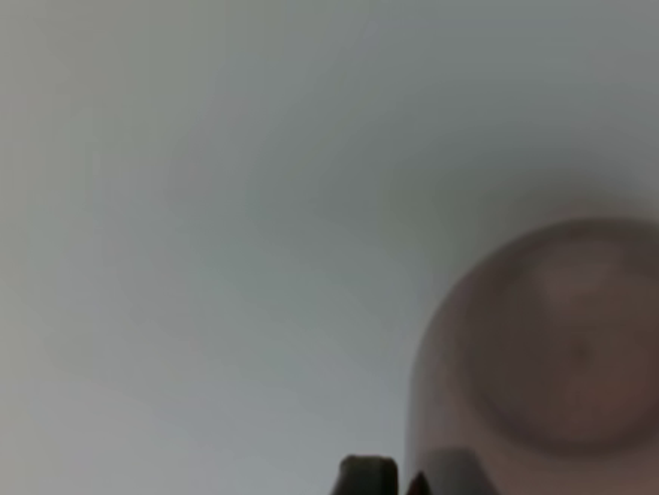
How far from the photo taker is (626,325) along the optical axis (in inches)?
6.71

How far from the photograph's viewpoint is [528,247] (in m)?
0.168

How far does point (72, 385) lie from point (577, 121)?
0.112 metres

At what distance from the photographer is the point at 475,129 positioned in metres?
0.162

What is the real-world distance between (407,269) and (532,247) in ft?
0.079

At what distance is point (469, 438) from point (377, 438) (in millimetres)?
19

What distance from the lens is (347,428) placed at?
0.607 feet

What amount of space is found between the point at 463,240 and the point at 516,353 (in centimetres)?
2.5

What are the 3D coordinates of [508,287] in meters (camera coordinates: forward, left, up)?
(0.171, -0.034, -0.008)

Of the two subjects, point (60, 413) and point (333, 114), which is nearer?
point (333, 114)

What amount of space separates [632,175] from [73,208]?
10.4 cm

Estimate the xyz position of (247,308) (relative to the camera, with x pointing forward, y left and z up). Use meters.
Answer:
(0.179, 0.016, -0.012)

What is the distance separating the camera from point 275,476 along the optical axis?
19.1 cm

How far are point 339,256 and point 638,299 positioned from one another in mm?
57

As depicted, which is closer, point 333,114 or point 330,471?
point 333,114

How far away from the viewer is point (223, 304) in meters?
0.179

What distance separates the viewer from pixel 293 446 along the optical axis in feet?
0.617

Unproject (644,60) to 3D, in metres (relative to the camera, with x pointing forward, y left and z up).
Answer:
(0.154, -0.054, 0.032)

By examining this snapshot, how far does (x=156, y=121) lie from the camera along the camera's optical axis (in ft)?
0.554

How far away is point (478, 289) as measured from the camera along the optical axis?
172 mm
